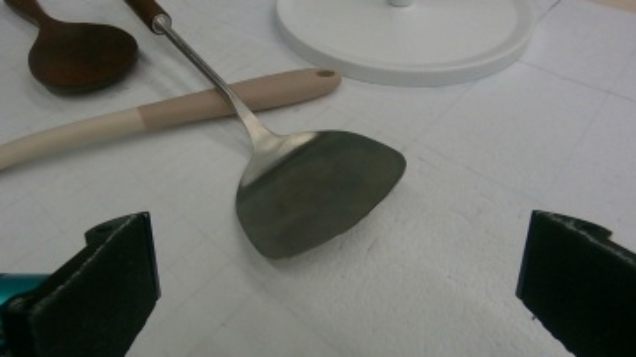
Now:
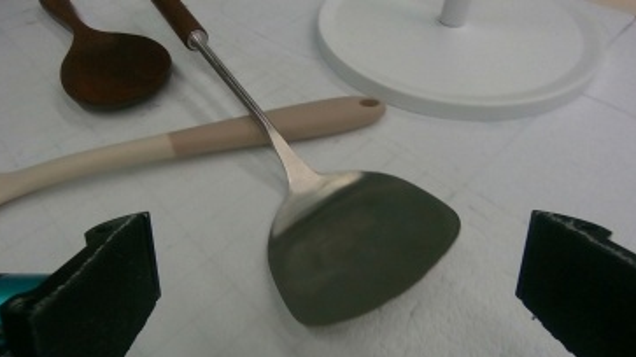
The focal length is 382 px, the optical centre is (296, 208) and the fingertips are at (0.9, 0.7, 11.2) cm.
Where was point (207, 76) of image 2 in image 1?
[173, 60]
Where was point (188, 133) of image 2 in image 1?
[157, 107]
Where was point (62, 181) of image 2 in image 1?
[35, 156]
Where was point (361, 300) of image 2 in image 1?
[322, 236]
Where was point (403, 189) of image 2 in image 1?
[358, 142]
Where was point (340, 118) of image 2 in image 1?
[299, 87]
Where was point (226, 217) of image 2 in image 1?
[196, 180]
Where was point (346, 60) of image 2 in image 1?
[303, 39]
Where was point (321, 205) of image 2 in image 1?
[283, 160]
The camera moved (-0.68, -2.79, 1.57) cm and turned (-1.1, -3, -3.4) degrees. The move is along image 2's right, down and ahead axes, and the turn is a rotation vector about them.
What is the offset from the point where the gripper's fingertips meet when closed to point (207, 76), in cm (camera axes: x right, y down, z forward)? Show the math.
In image 1: (173, 60)
Lens distortion: small
With the camera's turn undone = (173, 60) rotated by (1.1, 3, 3.4) degrees = (203, 47)
Shift in y = 47 - 76 = -29 px
Pixels from centre = 47 - 208 = -161 px
Depth = (focal length * move down - pixels from centre * move ahead) / shift = (382 * (-2.79) - (-161) * 1.57) / (-29) = (-1065.78 - (-252.77)) / (-29) = -813.01 / (-29) = 28.0 cm
Right of the camera = (x - centre x) * depth / focal length = (207 - 296) * 28.0 / 382 = -6.5 cm
Down from the camera = (y - centre y) * depth / focal length = (76 - 208) * 28.0 / 382 = -9.7 cm
Offset = (right, down, depth) - fingertips = (-6.5, -9.7, 28.0) - (0.9, 0.7, 11.2) = (-7.4, -10.4, 16.8) cm
If I closed now, would that point be between the fingertips? no
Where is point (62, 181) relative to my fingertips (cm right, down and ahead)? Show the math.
In image 1: (35, 156)
Lens distortion: small
With the camera's turn undone = (35, 156) rotated by (1.1, 3, 3.4) degrees = (66, 136)
Shift in y = 136 - 181 = -45 px
Pixels from centre = 136 - 208 = -72 px
Depth = (focal length * move down - pixels from centre * move ahead) / shift = (382 * (-2.79) - (-72) * 1.57) / (-45) = (-1065.78 - (-113.04)) / (-45) = -952.74 / (-45) = 21.2 cm
Right of the camera ≈ -13.1 cm
Down from the camera ≈ -1.6 cm
Offset = (right, down, depth) - fingertips = (-13.1, -1.6, 21.2) - (0.9, 0.7, 11.2) = (-14.0, -2.3, 10.0) cm
If I closed now, would that point be between the fingertips? no
